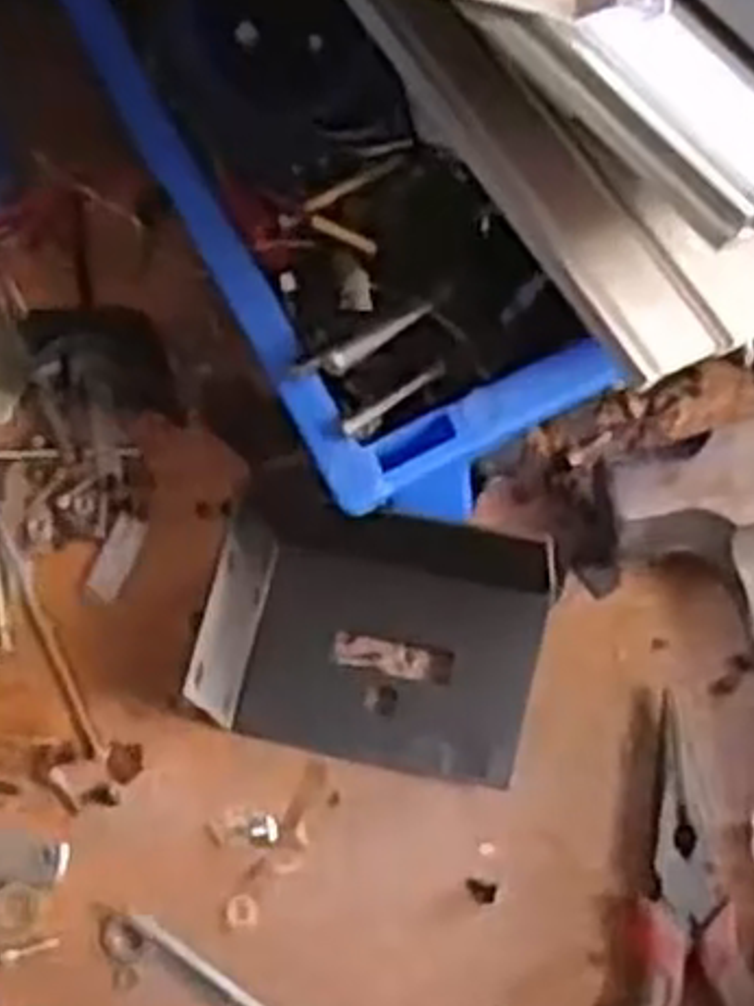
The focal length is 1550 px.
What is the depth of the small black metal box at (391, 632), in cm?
47.5
